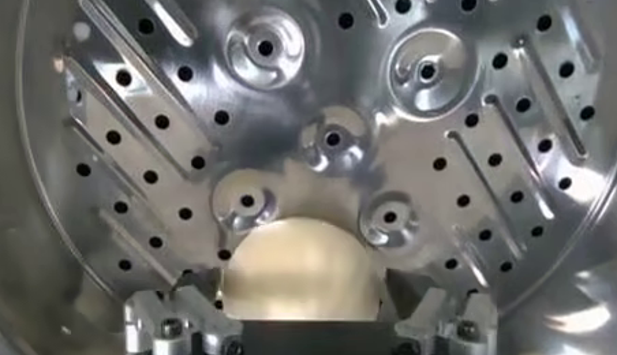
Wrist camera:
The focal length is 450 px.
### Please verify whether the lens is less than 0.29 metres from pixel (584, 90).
yes

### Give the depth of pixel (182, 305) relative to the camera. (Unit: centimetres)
16.1 centimetres

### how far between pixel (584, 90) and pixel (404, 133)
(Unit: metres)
0.081 metres

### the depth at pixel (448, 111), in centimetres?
20.7 centimetres

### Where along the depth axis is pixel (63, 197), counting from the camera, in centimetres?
20.3 centimetres

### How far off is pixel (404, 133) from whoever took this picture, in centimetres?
20.9 centimetres

